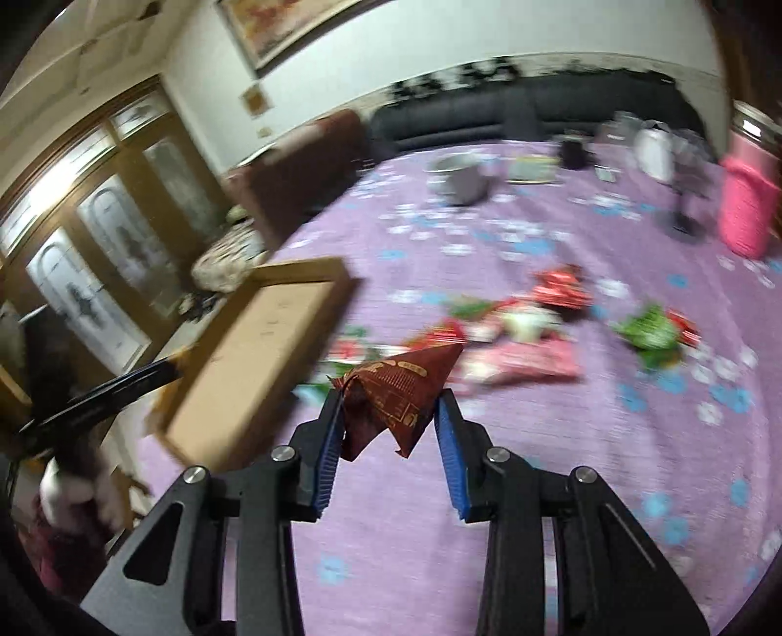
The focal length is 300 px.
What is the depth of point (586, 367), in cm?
19.0
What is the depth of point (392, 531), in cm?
16.5
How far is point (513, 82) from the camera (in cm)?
99.0
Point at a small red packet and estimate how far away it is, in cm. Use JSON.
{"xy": [392, 394], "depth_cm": 10.9}
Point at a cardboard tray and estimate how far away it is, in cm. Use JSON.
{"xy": [224, 414], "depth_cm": 29.5}
